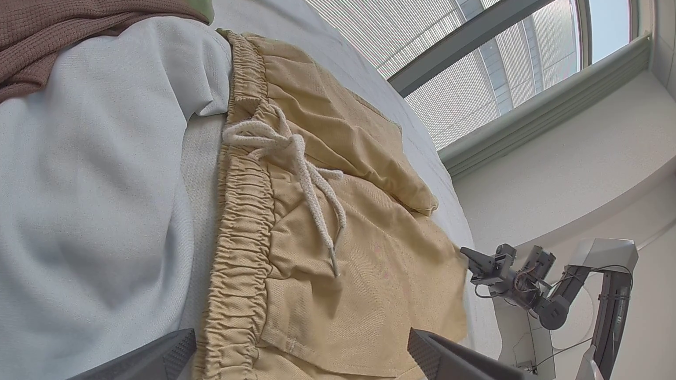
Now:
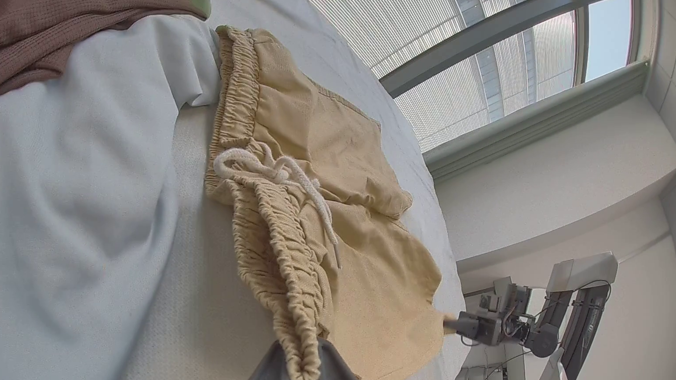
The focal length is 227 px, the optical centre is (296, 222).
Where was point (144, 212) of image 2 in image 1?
[151, 248]
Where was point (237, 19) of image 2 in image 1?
[242, 24]
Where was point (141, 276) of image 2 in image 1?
[154, 328]
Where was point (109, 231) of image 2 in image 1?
[108, 276]
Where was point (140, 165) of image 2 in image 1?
[142, 190]
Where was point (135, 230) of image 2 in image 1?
[141, 271]
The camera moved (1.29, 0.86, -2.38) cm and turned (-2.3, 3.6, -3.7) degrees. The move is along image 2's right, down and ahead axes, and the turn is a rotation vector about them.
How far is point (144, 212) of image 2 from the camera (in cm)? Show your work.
In image 1: (151, 248)
Lens distortion: too large to triangulate
Depth by eye ~ 10.5 cm
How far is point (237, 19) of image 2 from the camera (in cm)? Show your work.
In image 1: (242, 24)
Lens distortion: too large to triangulate
Depth by eye ~ 25.6 cm
